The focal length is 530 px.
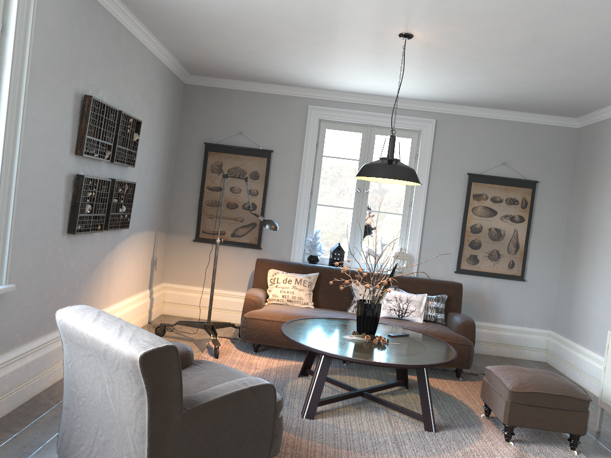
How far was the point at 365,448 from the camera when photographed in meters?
3.16

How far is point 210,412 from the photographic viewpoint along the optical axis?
226 centimetres

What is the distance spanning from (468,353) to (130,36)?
13.0ft

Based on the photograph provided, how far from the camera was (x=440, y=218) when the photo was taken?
5991 mm

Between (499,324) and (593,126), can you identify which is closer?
(593,126)

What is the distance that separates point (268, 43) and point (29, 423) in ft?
10.8

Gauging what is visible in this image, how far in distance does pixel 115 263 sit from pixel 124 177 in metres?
0.75

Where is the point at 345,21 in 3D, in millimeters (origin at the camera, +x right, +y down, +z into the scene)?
(280, -1444, 3737)

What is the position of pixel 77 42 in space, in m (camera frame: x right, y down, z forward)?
(-1.49, -1.20, 3.46)

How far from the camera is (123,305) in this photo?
483 centimetres

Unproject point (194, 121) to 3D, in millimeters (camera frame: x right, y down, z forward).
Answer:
(-1271, -1184, 6044)

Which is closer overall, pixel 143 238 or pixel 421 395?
pixel 421 395

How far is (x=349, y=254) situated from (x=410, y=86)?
6.46 ft

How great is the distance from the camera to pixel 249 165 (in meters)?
5.99

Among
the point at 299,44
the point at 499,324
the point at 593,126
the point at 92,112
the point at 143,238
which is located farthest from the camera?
the point at 499,324

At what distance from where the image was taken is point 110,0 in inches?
149

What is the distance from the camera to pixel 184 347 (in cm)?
295

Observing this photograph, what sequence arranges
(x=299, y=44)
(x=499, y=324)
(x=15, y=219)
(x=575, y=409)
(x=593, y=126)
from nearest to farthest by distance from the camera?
(x=15, y=219)
(x=575, y=409)
(x=299, y=44)
(x=593, y=126)
(x=499, y=324)

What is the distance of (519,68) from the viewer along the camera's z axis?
4340 millimetres

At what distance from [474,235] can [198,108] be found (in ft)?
11.3

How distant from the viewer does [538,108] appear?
561 centimetres

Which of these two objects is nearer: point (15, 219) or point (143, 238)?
point (15, 219)

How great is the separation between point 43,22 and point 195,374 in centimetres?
218
